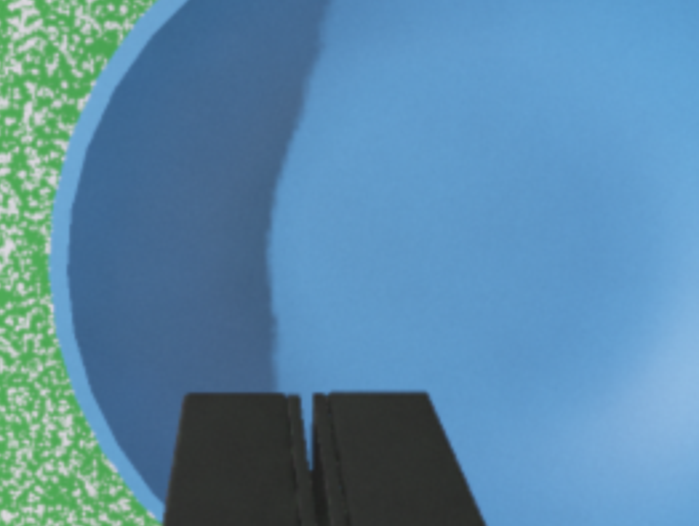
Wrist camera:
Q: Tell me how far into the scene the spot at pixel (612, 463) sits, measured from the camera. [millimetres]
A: I'd estimate 199 millimetres.
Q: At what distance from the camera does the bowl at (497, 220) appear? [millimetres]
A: Roughly 192 millimetres.
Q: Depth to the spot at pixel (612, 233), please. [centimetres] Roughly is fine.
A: 19 centimetres or so.
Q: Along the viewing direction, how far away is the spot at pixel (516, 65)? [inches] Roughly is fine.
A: 7 inches.
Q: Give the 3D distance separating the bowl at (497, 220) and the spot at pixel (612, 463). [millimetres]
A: It's about 47 millimetres.
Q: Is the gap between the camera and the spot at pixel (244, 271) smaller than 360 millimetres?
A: Yep
